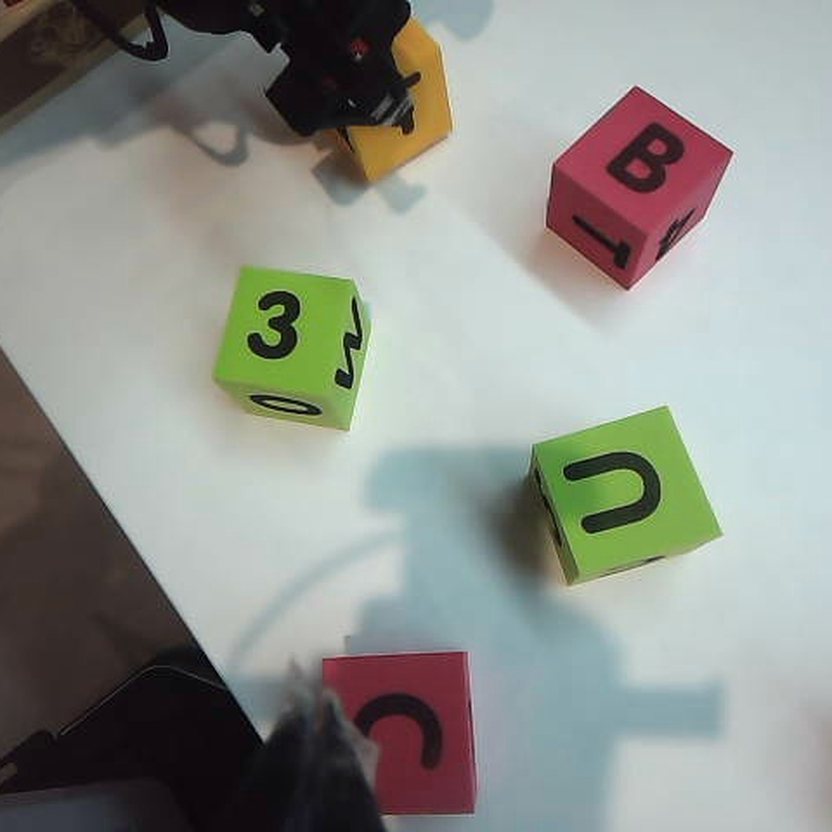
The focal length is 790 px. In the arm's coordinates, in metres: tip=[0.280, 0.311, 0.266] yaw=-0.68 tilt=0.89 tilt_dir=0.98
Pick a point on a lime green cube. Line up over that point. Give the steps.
Lime green cube: pixel (292, 359)
Spot straight below the gripper: (429, 702)
Offset right in the image ≈ -0.056 m
Offset up in the image ≈ 0.128 m
Image right, in the arm's axes = (cos(yaw), sin(yaw)) = (cos(-0.68), sin(-0.68)) = (0.778, -0.629)
Image up, in the arm's axes = (-sin(yaw), cos(yaw)) = (0.629, 0.778)
Move = offset right × image right + offset up × image up = -0.056 × (0.778, -0.629) + 0.128 × (0.629, 0.778) = (0.037, 0.135) m
Goal = tip + move = (0.280, 0.311) + (0.037, 0.135) = (0.317, 0.446) m
Distance to move = √(0.037² + 0.135²) = 0.140 m
Lined up already (within 0.02 m)? 0.140 ≥ 0.02, so no
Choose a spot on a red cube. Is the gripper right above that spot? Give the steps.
Red cube: pixel (406, 701)
Spot straight below the gripper: (429, 702)
Offset right in the image ≈ -0.008 m
Offset up in the image ≈ 0.001 m
Image right, in the arm's axes = (cos(yaw), sin(yaw)) = (cos(-0.68), sin(-0.68)) = (0.778, -0.629)
Image up, in the arm's axes = (-sin(yaw), cos(yaw)) = (0.629, 0.778)
Move = offset right × image right + offset up × image up = -0.008 × (0.778, -0.629) + 0.001 × (0.629, 0.778) = (-0.006, 0.006) m
Goal = tip + move = (0.280, 0.311) + (-0.006, 0.006) = (0.274, 0.317) m
Distance to move = √((-0.006)² + 0.006²) = 0.008 m
Lined up (within 0.02 m)? 0.008 < 0.02, so yes
